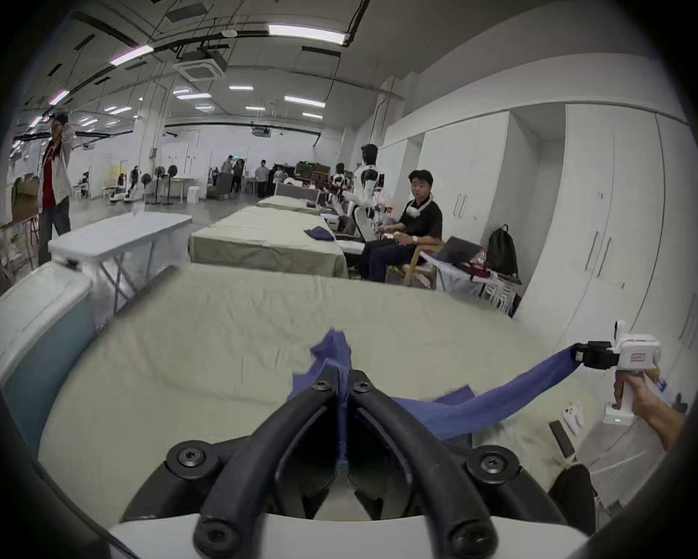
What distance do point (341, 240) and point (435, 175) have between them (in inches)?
64.44

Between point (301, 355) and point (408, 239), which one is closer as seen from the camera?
point (301, 355)

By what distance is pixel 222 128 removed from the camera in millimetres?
5119

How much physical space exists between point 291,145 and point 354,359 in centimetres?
744.6

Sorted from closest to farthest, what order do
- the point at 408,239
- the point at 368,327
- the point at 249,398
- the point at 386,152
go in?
the point at 249,398 < the point at 368,327 < the point at 408,239 < the point at 386,152

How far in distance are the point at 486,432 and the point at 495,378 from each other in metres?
0.276

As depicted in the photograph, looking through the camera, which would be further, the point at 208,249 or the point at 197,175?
the point at 197,175

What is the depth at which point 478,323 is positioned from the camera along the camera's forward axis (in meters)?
0.989

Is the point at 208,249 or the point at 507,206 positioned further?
the point at 507,206

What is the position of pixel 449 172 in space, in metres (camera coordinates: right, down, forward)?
(1.296, -1.367, 2.337)

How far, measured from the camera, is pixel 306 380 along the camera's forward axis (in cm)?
48.5

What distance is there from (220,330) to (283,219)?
1.994 m

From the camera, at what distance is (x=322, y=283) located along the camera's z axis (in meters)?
1.008

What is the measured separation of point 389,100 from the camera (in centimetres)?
496.5

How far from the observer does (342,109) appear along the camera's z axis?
570.3cm

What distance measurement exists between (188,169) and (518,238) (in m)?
7.927

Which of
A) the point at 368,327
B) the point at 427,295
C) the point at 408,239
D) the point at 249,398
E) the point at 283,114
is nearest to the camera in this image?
the point at 249,398

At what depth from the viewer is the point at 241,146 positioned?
5.657 meters

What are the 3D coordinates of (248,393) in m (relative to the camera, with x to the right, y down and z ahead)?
(-0.223, 0.256, 0.401)

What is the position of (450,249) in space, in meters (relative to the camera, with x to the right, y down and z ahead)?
(0.680, -0.196, 1.320)

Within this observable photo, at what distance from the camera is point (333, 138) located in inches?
245.46

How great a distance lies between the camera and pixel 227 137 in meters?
5.340

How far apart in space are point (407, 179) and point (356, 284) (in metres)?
3.520
